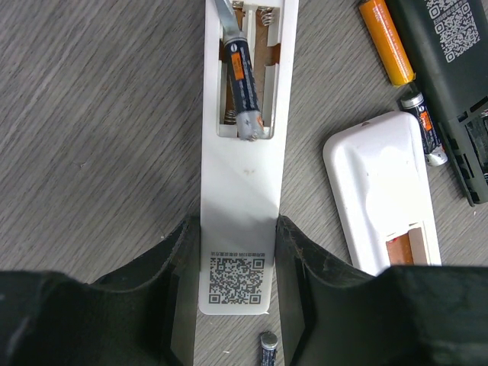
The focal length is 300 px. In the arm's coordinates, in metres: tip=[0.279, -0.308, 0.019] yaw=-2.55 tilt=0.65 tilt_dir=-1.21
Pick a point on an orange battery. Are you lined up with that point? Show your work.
Orange battery: pixel (375, 13)
Spot straight below the gripper: (237, 221)
Error right in the picture ≈ 0.062 m
Error up in the picture ≈ 0.097 m
Picture right, in the arm's axes = (cos(yaw), sin(yaw)) = (cos(-2.55), sin(-2.55)) = (-0.830, -0.558)
Picture up, in the arm's axes = (-sin(yaw), cos(yaw)) = (0.558, -0.830)
Move = error right × picture right + error up × picture up = 0.062 × (-0.830, -0.558) + 0.097 × (0.558, -0.830) = (0.003, -0.115) m
Target = tip + move = (0.279, -0.308) + (0.003, -0.115) = (0.282, -0.423) m
Length of the move = √(0.003² + (-0.115)²) = 0.115 m
Lined up (within 0.02 m)? 0.115 ≥ 0.02, so no
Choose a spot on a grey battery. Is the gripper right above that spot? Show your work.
Grey battery: pixel (412, 102)
Spot straight below the gripper: (237, 221)
Error right in the picture ≈ 0.088 m
Error up in the picture ≈ 0.058 m
Picture right, in the arm's axes = (cos(yaw), sin(yaw)) = (cos(-2.55), sin(-2.55)) = (-0.830, -0.558)
Picture up, in the arm's axes = (-sin(yaw), cos(yaw)) = (0.558, -0.830)
Move = error right × picture right + error up × picture up = 0.088 × (-0.830, -0.558) + 0.058 × (0.558, -0.830) = (-0.041, -0.097) m
Target = tip + move = (0.279, -0.308) + (-0.041, -0.097) = (0.238, -0.405) m
Length of the move = √((-0.041)² + (-0.097)²) = 0.105 m
Lined up (within 0.02 m)? 0.105 ≥ 0.02, so no
